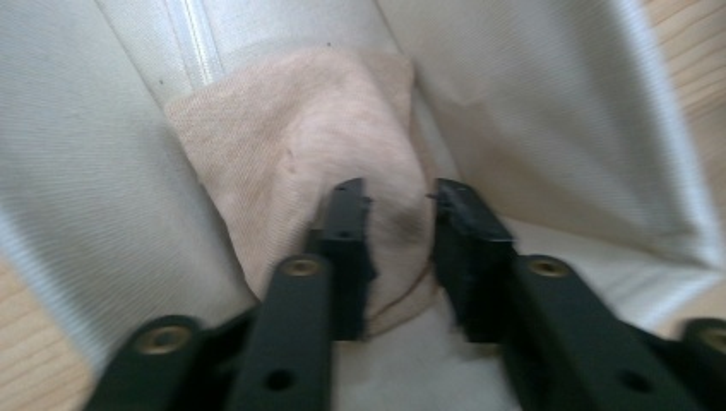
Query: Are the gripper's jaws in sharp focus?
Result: No, they're blurry
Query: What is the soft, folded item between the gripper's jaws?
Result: It looks like a small piece of beige cloth.
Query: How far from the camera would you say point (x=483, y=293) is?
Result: 0.081 metres
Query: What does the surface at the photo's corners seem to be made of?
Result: Light wood
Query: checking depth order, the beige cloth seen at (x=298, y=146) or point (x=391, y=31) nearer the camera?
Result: the beige cloth seen at (x=298, y=146)
